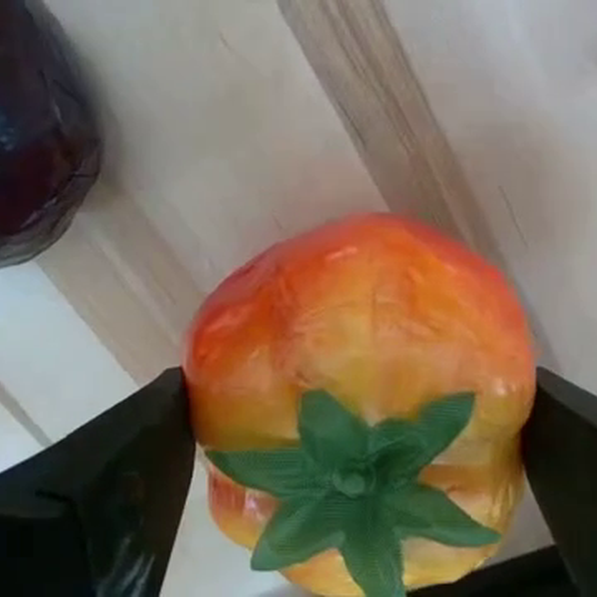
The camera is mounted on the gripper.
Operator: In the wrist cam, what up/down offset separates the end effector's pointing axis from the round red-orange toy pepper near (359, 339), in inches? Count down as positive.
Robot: -0.8
